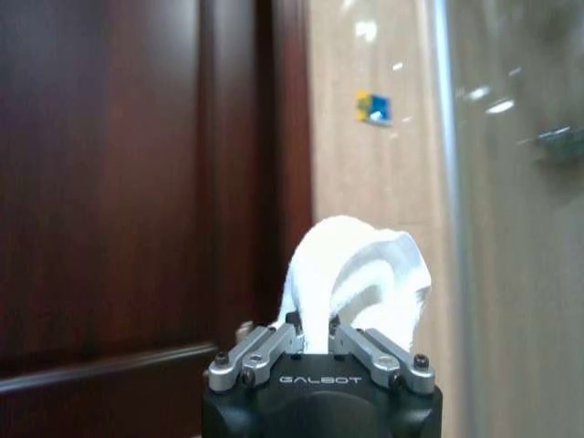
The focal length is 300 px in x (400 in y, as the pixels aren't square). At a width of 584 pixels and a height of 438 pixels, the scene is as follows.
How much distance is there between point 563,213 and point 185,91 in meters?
1.593

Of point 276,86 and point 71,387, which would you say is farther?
point 276,86

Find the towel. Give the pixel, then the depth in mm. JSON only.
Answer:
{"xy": [358, 280], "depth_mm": 215}

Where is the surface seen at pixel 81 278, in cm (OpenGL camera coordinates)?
(-40.8, -8.1, -56.5)

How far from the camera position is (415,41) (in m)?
0.932

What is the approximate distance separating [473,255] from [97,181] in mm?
987

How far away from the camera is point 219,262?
0.689 meters

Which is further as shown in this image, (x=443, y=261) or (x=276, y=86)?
(x=443, y=261)

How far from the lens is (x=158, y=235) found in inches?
24.91

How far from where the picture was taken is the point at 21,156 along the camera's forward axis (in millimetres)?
535

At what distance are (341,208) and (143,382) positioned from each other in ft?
1.691

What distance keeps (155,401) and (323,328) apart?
56.9 centimetres

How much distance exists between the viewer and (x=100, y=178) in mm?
590

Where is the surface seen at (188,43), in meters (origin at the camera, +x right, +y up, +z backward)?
(-0.249, 0.312, -0.690)

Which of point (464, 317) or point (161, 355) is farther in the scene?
point (464, 317)

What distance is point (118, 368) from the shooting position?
0.582m

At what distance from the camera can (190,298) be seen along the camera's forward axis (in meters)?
0.655

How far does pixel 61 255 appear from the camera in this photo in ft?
1.813
